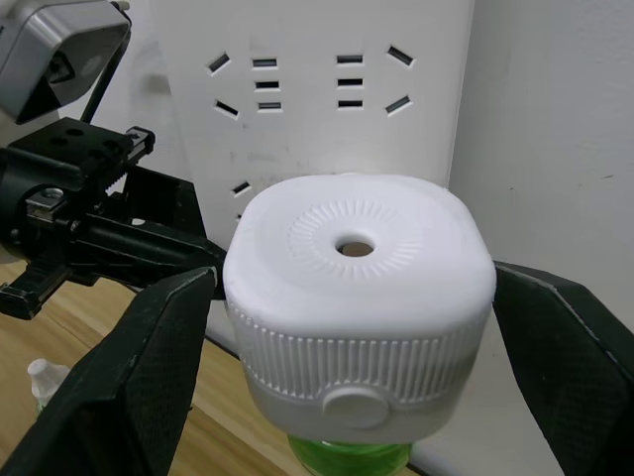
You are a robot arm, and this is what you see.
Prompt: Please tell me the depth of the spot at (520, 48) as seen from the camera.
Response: It's 12.8 centimetres away.

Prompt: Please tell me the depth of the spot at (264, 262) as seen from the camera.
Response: It's 8.1 centimetres away.

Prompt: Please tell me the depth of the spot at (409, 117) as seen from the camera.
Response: It's 10.9 centimetres away.

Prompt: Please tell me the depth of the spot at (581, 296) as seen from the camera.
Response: It's 7.3 centimetres away.

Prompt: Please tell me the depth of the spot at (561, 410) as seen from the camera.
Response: It's 7.1 centimetres away.

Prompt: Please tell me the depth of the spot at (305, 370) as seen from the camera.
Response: It's 7.5 centimetres away.

